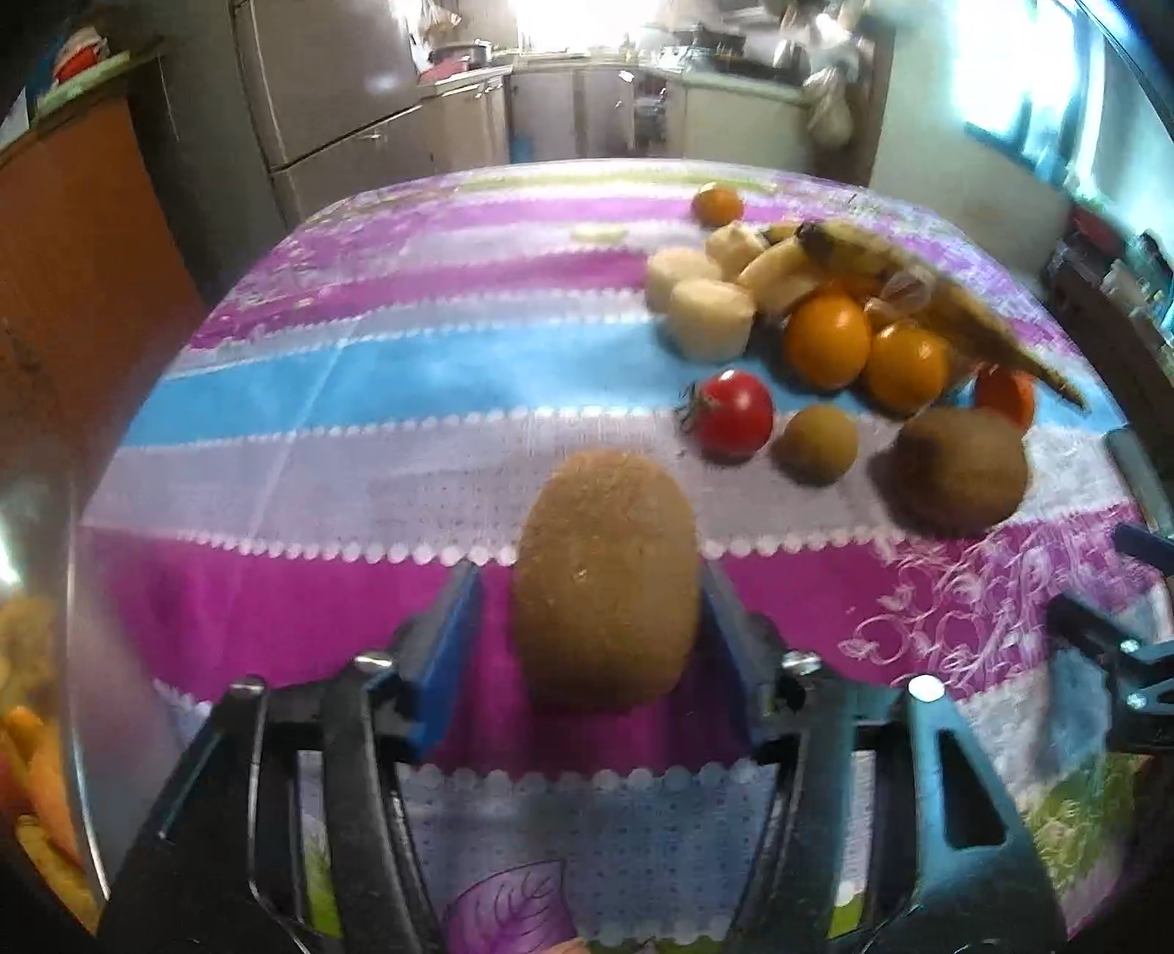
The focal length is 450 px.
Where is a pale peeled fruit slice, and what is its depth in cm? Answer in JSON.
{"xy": [711, 316], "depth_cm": 16.5}
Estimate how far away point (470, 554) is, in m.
0.13
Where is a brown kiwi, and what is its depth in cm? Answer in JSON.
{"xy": [609, 564], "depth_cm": 9.2}
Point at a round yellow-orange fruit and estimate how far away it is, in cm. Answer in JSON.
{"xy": [829, 332], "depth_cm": 14.9}
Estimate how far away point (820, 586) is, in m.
0.12
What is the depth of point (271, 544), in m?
0.13
